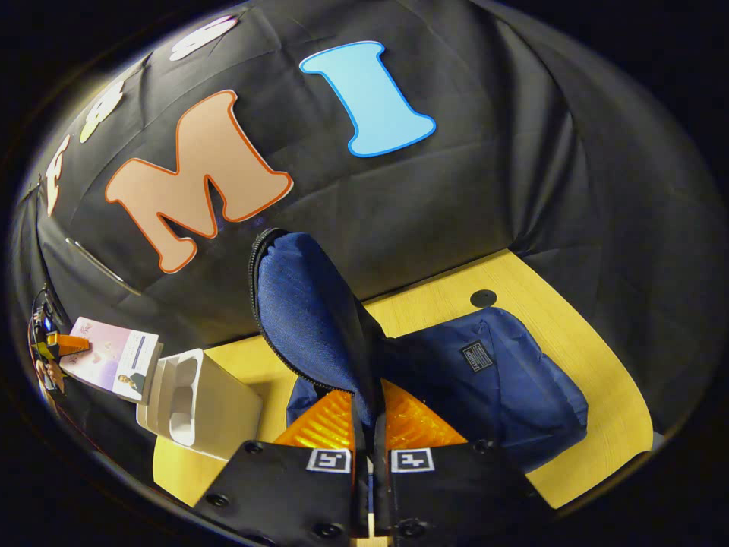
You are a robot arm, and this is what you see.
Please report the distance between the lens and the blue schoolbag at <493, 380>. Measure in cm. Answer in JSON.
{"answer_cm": 23.9}
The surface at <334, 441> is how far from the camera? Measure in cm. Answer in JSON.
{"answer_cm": 7.3}
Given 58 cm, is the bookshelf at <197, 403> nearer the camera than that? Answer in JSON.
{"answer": true}
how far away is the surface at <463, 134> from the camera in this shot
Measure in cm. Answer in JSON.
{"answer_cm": 35.3}
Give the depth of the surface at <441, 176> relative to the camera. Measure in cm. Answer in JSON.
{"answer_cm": 40.2}
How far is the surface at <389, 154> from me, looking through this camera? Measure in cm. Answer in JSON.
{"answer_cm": 37.4}
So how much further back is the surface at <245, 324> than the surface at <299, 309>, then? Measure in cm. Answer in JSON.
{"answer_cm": 46.3}
